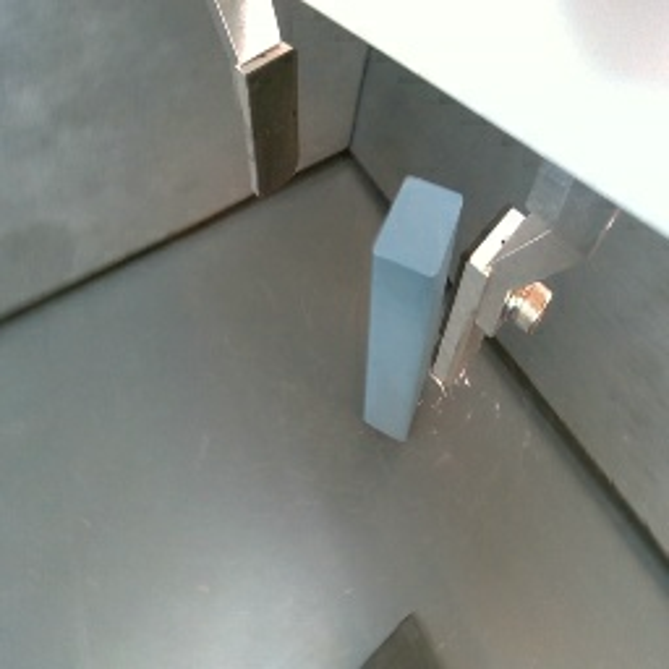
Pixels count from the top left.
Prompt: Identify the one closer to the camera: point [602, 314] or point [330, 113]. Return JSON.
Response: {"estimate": "point [602, 314]"}

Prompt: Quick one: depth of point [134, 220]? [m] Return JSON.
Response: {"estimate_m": 0.30}

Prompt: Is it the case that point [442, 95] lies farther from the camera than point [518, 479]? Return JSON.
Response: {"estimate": true}

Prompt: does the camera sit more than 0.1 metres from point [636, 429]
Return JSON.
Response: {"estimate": true}

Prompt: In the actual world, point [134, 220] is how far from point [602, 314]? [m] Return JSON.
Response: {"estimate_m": 0.30}

